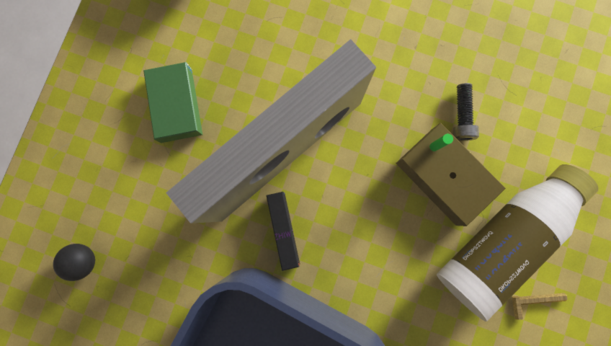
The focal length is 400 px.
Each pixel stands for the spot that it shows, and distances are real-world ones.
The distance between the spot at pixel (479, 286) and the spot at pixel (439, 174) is 0.082 metres.
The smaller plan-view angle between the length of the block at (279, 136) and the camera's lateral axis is 40°.
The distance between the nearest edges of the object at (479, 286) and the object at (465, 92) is 0.050 metres.
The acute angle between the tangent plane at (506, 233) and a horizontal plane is 41°.
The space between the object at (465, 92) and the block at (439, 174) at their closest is 0.004 metres.
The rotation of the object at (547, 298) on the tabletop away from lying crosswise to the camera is 5°.
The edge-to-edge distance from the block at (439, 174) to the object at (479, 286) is 0.009 metres.
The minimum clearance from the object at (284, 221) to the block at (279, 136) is 0.009 metres.
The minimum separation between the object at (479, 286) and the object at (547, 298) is 0.017 metres.
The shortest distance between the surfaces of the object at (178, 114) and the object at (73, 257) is 0.095 metres.
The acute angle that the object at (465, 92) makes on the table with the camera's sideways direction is 89°.
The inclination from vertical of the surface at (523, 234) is 70°.
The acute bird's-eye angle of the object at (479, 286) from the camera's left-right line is 44°.
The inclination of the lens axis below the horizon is 84°.
